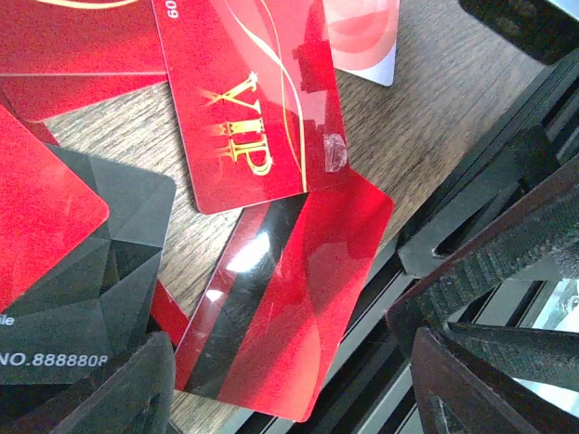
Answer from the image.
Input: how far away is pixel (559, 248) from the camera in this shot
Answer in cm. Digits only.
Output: 7.6
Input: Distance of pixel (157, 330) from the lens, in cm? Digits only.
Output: 9.7
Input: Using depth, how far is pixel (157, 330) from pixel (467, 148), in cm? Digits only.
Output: 14.5
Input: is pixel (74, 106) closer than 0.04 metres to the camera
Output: No
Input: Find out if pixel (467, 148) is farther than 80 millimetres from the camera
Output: Yes
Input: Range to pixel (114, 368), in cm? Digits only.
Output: 7.1
